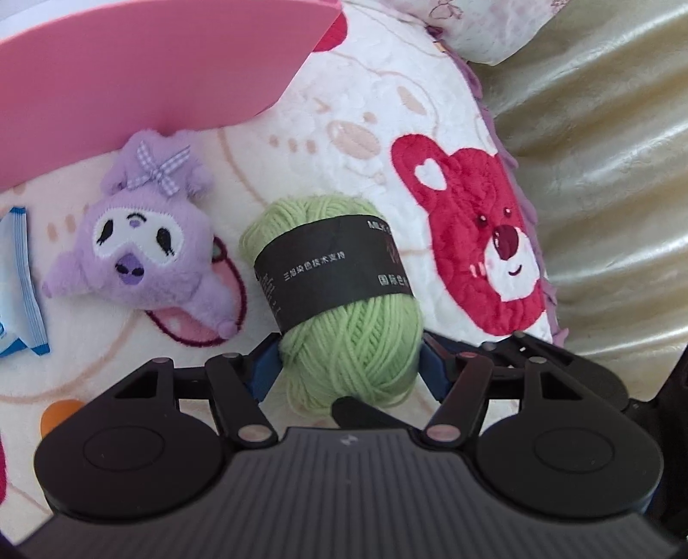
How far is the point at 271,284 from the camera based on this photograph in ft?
0.454

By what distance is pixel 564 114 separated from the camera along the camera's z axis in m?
0.520

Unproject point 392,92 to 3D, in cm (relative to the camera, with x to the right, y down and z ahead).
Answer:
(4.4, -16.6, 27.6)

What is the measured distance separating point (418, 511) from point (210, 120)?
0.695 feet

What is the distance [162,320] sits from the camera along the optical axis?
155 mm

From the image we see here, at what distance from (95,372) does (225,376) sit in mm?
113

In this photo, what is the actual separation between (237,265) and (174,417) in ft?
0.422

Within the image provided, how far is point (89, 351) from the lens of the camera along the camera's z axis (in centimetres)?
12.8

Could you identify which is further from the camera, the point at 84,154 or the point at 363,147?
the point at 363,147

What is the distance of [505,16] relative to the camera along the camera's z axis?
1.067 ft

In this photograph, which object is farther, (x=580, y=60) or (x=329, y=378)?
(x=580, y=60)

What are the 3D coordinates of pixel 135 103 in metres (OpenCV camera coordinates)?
(-0.107, -0.082, 0.121)

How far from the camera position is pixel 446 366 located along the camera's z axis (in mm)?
107

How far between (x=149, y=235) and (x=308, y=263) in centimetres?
7.7

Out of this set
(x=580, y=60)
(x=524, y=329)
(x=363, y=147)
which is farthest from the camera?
(x=580, y=60)

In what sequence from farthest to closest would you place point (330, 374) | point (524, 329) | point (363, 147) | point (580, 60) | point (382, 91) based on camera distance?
point (580, 60), point (524, 329), point (382, 91), point (363, 147), point (330, 374)

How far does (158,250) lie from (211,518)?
124 mm

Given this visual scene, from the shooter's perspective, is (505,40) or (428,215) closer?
(428,215)

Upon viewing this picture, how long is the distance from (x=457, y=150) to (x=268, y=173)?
0.668 ft

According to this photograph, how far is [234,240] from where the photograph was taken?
0.600 feet

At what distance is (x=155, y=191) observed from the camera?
5.26 inches

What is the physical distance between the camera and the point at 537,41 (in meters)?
0.452

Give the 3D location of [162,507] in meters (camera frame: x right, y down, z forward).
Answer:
(-0.031, 0.041, 0.035)
